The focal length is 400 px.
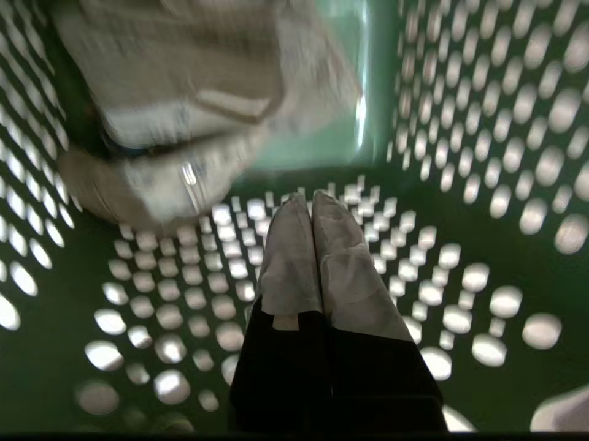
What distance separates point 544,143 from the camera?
275 mm

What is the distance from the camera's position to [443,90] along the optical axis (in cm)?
34.7

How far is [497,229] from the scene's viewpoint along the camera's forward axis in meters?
0.321

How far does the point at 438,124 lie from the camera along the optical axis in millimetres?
363

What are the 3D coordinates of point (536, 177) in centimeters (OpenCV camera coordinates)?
(16.9, -3.0, 28.8)

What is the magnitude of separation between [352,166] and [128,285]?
278 mm

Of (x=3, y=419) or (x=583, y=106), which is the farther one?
(x=583, y=106)

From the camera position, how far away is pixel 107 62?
30.1cm

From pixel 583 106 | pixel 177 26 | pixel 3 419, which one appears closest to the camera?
pixel 3 419

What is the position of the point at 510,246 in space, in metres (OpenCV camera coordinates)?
(0.162, 0.019, 0.309)

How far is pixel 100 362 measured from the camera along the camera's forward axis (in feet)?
0.769

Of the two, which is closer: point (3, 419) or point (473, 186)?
point (3, 419)

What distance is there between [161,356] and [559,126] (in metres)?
0.295

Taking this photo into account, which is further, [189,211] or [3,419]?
[189,211]

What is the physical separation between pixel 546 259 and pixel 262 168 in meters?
0.288

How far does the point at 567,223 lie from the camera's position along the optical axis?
0.893 ft

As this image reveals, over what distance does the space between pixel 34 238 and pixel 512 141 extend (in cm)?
33.9

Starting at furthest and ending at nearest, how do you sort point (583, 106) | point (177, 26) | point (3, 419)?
point (177, 26) → point (583, 106) → point (3, 419)

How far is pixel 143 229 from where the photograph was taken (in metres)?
0.344

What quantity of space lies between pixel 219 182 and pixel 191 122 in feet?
0.174

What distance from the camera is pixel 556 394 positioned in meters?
0.227

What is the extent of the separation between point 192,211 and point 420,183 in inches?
8.58

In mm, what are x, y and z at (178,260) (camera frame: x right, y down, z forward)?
(-99, 34, 338)
